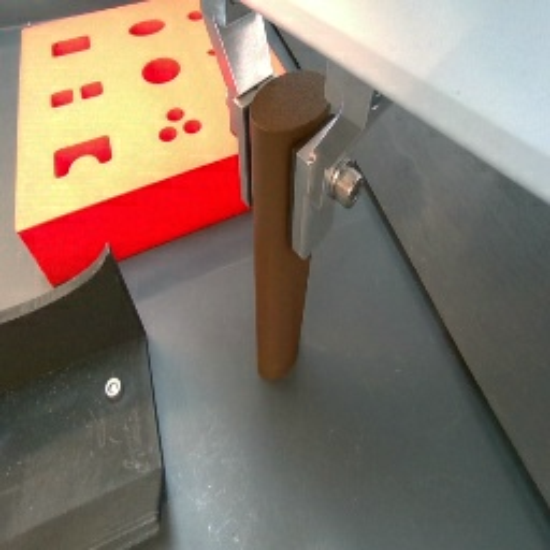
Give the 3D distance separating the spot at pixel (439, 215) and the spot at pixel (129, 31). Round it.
About 33 cm, straight-line.

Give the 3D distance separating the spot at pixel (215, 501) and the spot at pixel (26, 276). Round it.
About 20 cm, straight-line.

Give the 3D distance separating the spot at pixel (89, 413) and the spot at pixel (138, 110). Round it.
About 18 cm, straight-line.

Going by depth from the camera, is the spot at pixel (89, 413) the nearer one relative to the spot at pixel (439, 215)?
Yes.

